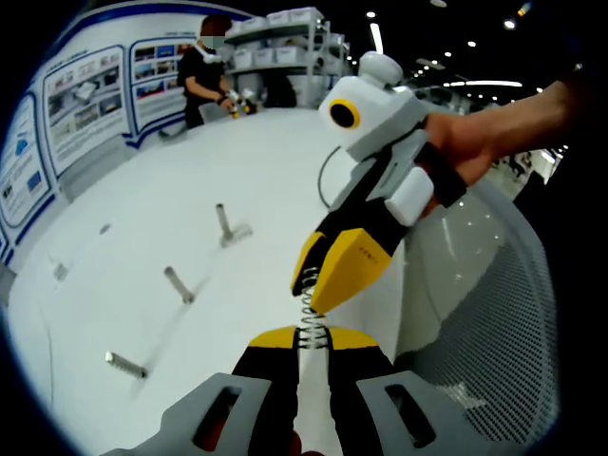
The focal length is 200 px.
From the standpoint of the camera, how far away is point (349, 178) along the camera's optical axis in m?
0.461

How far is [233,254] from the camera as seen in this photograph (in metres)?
0.272

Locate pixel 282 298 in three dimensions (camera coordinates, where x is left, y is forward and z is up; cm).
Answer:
(2.8, 22.4, -7.7)

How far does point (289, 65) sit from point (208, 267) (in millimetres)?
2334

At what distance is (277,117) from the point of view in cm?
112.1

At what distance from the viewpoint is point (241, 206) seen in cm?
35.9

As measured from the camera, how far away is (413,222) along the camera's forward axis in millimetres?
103

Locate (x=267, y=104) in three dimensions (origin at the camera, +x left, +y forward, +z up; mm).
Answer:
(462, 1973, 1495)

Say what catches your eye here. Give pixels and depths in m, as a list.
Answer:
- person (204, 80): 0.962 m

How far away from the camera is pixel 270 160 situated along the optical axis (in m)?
0.535

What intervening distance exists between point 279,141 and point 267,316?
647mm

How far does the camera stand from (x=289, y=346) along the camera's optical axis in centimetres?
8.1

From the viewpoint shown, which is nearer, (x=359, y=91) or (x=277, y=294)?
(x=359, y=91)

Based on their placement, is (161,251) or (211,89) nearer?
(161,251)

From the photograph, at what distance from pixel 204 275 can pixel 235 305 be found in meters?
0.066

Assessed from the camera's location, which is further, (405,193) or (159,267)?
(159,267)

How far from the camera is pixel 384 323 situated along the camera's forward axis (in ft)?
0.657

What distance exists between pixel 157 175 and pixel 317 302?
0.647 metres
